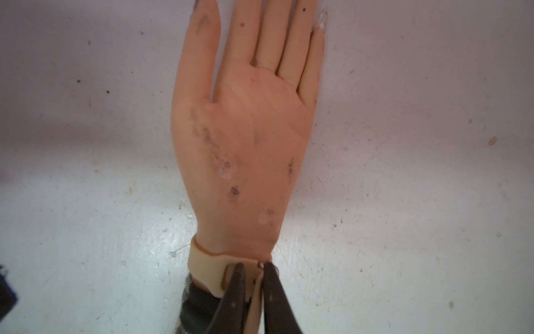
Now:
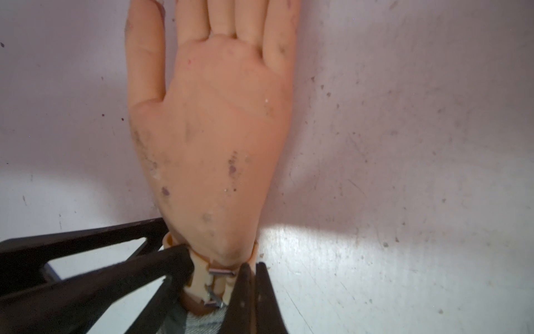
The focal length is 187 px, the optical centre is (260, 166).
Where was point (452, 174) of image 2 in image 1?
[372, 179]
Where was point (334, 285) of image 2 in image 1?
[298, 260]
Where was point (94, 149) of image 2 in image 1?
[50, 116]
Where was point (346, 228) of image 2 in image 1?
[311, 214]
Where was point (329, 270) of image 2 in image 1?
[296, 248]
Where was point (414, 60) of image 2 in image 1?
[359, 107]
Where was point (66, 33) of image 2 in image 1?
out of view
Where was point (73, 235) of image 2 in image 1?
moved
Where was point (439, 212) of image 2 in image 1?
[365, 202]
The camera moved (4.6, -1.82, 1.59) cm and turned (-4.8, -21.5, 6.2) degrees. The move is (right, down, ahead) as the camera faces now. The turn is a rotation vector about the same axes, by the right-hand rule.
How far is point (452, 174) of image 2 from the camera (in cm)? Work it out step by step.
Same point in image 1: (372, 179)
Lens distortion: small
With the camera's turn undone = (372, 179) rotated by (4.8, 21.5, -6.2) degrees = (503, 143)
Parallax in x = 503 - 452 = 51 px
Pixels from centre = 503 - 260 = 243 px
Depth = (focal length * move right - pixels from centre * move ahead) / parallax = (187 * 4.6 - 243 * 1.59) / 51 = (860.2 - 386.37) / 51 = 473.83 / 51 = 9.3 cm
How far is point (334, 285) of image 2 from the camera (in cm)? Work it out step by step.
Same point in image 1: (298, 260)
Lens distortion: small, but non-square pixels can throw off triangulation
Estimated depth ≈ 11.9 cm
